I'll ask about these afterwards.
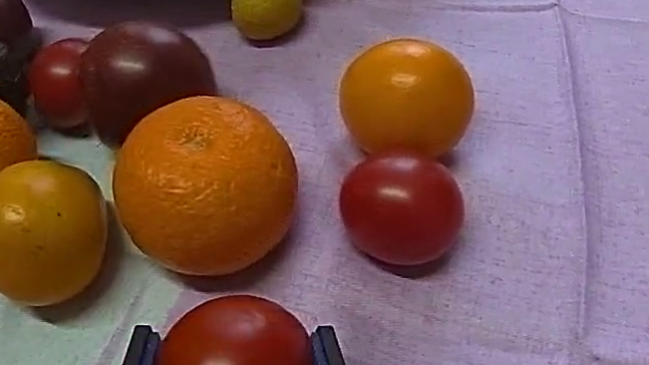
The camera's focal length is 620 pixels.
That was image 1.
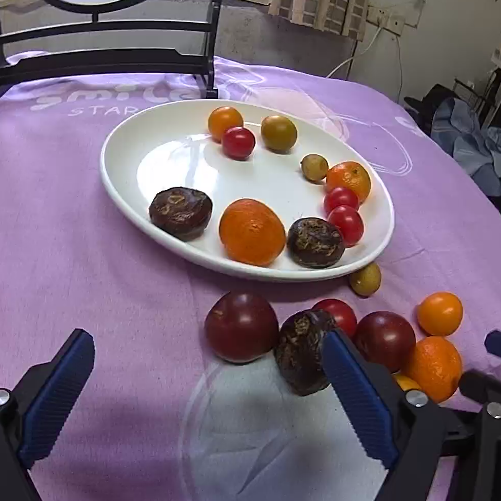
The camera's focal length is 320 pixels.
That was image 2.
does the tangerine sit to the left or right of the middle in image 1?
Left
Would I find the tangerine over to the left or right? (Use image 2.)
Right
